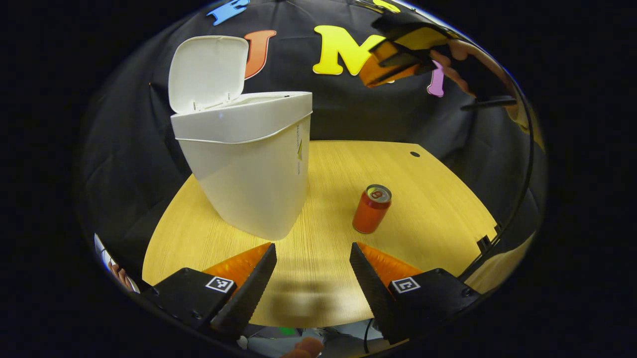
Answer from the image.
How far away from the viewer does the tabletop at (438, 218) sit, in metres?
0.356m.
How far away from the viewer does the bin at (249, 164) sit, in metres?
0.174m.
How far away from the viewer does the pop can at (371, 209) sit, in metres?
0.270m.
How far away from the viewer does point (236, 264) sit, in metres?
0.095m.
